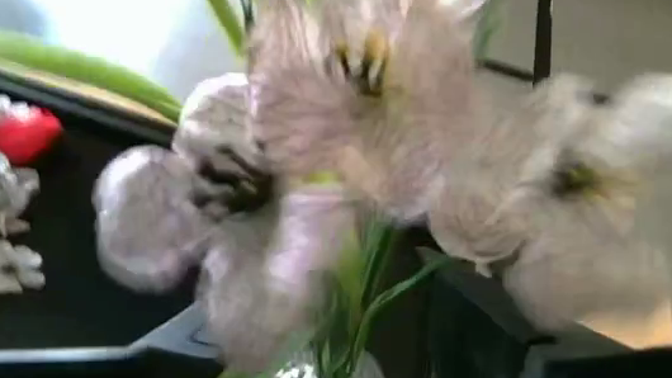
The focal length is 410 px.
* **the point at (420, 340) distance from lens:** 29.5cm
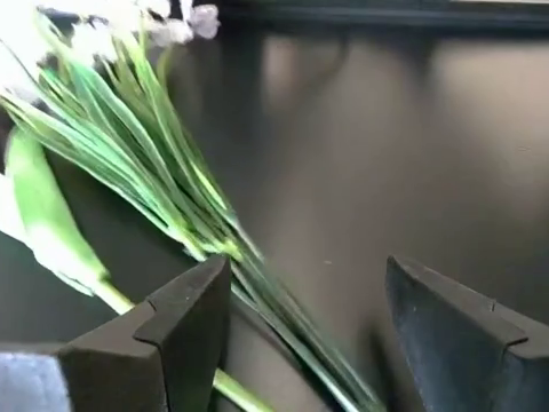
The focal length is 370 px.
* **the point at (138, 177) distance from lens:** 13.6cm
